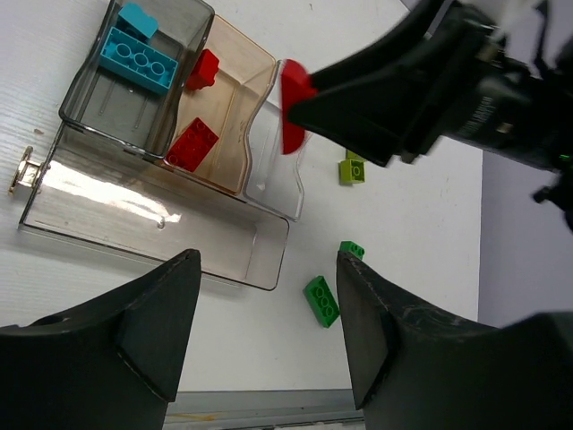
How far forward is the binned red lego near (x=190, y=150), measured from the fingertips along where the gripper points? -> 19.5 cm or so.
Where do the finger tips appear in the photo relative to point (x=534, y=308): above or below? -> In the photo, the finger tips are above point (x=534, y=308).
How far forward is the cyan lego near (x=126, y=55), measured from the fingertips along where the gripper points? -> 23.4 cm or so.
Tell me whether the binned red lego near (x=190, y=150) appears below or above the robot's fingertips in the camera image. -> In the camera image, the binned red lego near (x=190, y=150) is above the robot's fingertips.
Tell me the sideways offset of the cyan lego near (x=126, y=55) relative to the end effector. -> That's 13.7 cm to the left.
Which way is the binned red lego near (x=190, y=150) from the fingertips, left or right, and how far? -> It's 8.6 cm to the left.
